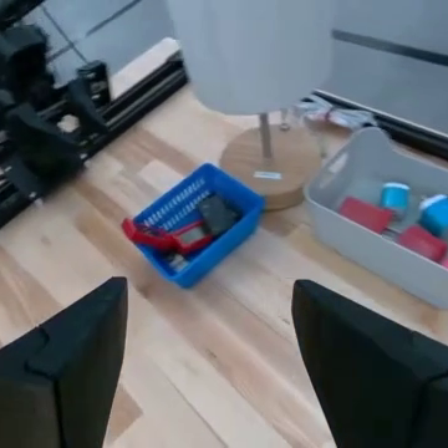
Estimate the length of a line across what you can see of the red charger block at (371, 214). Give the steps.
Actual span ~ 5.8 cm
Edge pixels: (343, 200), (389, 223)
Span in the image = sqrt((389 - 343)**2 + (223 - 200)**2) = 51 px
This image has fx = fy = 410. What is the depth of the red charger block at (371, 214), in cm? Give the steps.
Depth = focal length * actual span / span in the image = 410 * 5.8 / 51 = 46.6 cm
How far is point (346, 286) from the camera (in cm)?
46.0
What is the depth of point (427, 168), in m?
0.464
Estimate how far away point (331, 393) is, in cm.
8.4
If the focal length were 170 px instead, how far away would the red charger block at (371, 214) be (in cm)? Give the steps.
Depth = focal length * actual span / span in the image = 170 * 5.8 / 51 = 19.3 cm
